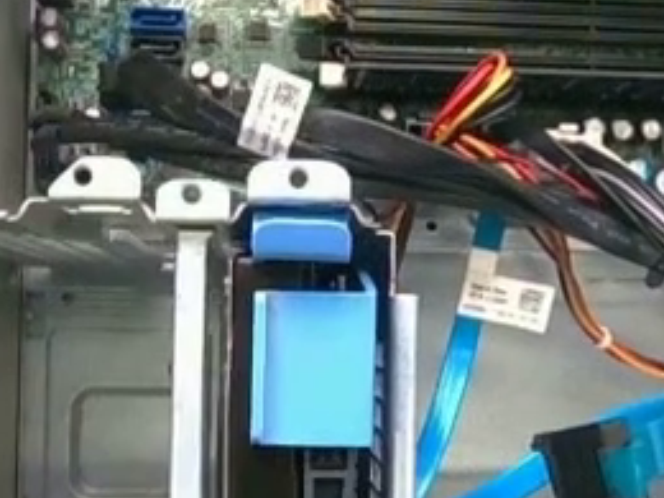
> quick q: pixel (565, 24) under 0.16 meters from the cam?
no
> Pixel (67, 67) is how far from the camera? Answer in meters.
0.310 meters from the camera.
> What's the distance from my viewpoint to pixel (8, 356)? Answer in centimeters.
Around 30.1 centimeters.
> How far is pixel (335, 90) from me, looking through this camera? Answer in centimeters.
Approximately 30.9 centimeters.
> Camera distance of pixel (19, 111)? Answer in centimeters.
Close to 29.4 centimeters.
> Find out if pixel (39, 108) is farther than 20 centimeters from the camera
yes
